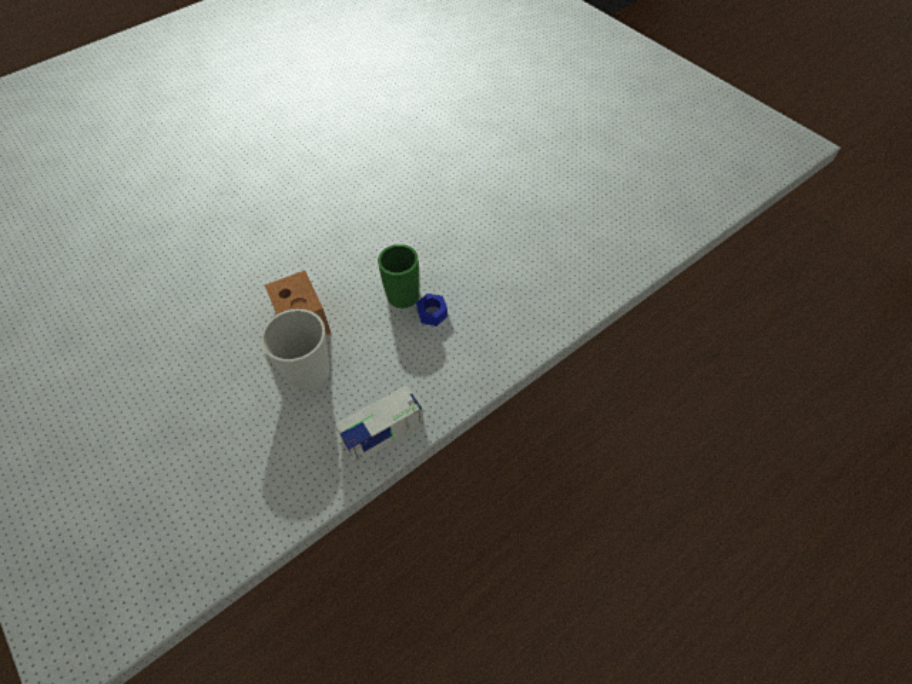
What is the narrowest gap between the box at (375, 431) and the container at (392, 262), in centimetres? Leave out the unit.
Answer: 14.8
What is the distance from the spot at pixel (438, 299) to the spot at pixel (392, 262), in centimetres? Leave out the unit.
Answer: 8.2
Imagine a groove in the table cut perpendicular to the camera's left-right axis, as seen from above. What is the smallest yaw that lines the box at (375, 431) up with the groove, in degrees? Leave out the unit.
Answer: 59
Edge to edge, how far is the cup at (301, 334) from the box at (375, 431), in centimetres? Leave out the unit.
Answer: 7.9
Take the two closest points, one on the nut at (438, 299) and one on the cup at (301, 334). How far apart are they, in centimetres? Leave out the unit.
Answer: 13.4
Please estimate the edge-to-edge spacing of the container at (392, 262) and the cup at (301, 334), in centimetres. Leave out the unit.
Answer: 10.9
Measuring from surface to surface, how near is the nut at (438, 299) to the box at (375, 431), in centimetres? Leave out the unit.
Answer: 12.2
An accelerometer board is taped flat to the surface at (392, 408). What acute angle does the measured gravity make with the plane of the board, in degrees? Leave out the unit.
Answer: 90
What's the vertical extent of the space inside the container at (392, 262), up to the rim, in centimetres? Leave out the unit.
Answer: 6.9
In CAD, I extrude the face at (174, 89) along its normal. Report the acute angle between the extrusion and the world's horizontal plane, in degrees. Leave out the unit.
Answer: 90
